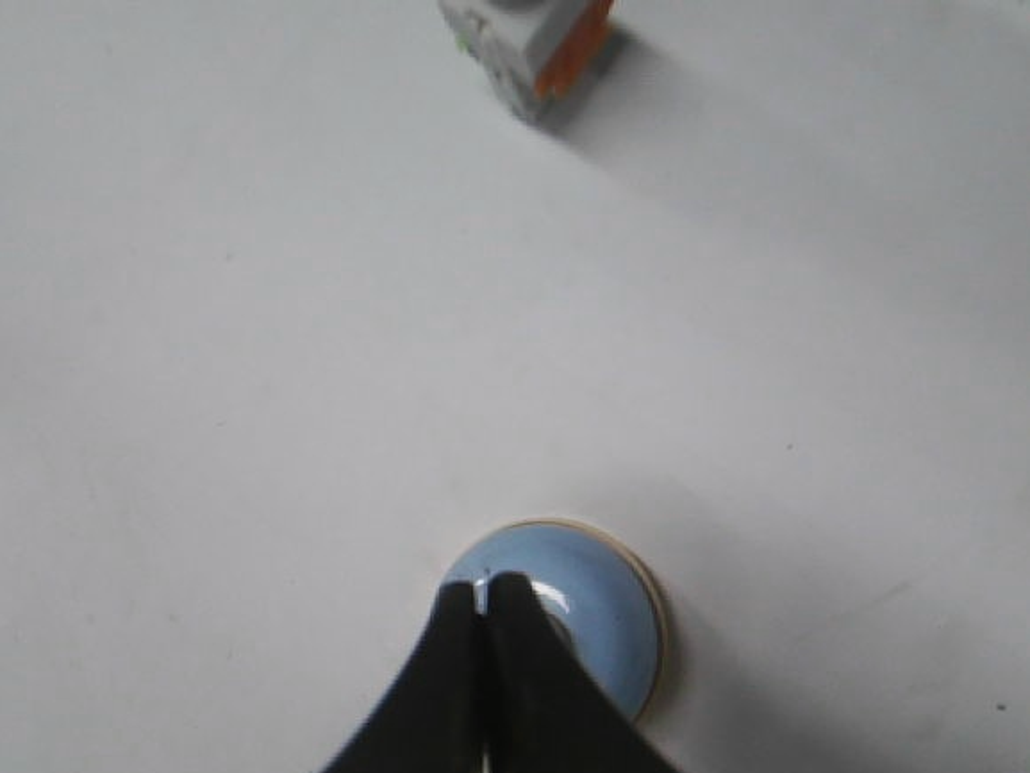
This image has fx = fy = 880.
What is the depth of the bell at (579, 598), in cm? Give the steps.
Real span ≈ 5.1 cm
Edges: (492, 534), (662, 659)
Span in the image = √((662 - 492)² + (659 - 534)²) = 211 px
Depth = focal length · real span / span in the image = 880 · 5.1 / 211 = 21.3 cm
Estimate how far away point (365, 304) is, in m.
0.265
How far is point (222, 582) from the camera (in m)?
0.259
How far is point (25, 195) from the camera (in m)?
0.292
